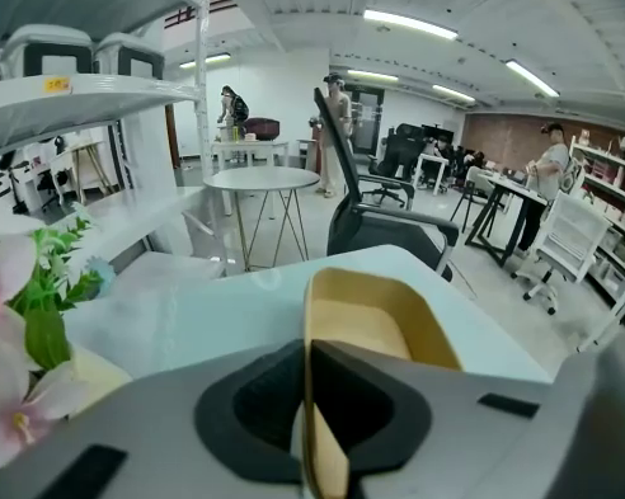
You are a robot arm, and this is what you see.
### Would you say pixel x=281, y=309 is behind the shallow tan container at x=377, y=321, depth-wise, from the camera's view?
yes

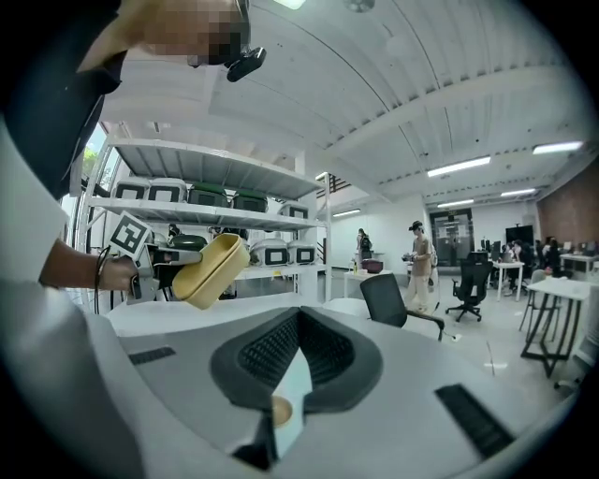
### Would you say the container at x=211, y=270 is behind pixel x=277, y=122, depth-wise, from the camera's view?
no

